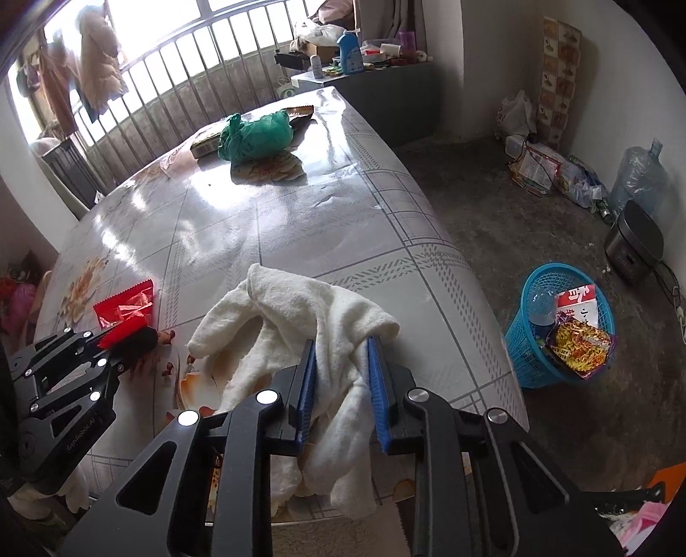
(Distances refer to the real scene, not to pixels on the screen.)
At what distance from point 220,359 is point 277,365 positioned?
0.04m

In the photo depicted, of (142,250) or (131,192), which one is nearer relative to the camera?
(142,250)

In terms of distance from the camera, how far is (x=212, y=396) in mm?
134

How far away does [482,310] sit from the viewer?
0.15 m

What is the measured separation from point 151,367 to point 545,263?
3.102ft

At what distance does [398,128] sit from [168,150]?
1994 millimetres

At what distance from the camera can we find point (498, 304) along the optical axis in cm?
61.9

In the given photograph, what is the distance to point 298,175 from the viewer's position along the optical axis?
24.2cm

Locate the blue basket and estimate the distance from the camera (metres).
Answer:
(558,326), 0.390 metres

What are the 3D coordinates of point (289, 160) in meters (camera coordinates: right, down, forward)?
(-0.055, -0.135, 0.265)

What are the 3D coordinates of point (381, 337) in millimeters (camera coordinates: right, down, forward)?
(20, 26, 124)

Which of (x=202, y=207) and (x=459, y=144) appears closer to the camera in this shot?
(x=202, y=207)

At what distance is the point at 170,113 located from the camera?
1527 millimetres

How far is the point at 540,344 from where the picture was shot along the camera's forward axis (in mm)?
335

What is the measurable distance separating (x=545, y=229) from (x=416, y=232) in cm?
88.5

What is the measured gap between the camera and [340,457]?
0.288 feet

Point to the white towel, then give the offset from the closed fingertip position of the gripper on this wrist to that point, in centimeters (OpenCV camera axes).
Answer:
[300, 317], offset (-2.1, -1.9, 0.0)

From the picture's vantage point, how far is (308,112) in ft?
1.11

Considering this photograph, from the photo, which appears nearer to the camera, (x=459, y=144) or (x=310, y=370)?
(x=310, y=370)
